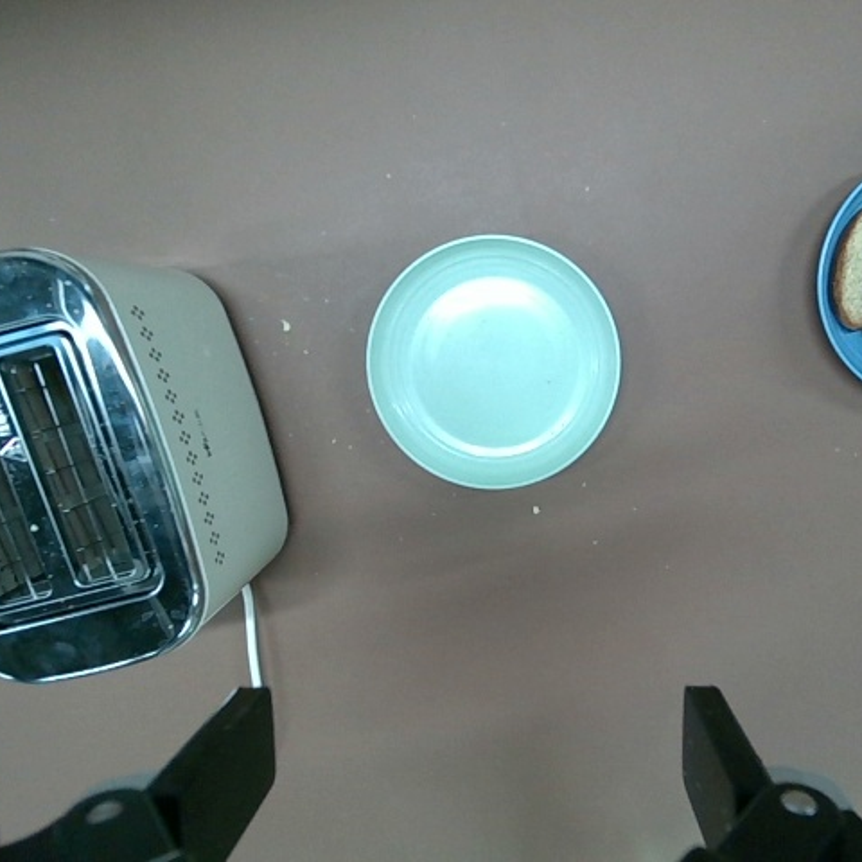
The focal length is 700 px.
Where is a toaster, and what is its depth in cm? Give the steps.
Position in the image: (114, 494)
Edge pixels: (115, 263), (115, 667)
Size in the image = 667 - 263 = 404 px
Real size: about 24.2 cm
Distance = focal length * real size / size in the image = 700 * 24.2 / 404 = 41.9 cm
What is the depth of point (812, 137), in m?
0.54
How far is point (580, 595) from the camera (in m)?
0.60
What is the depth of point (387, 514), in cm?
58.8
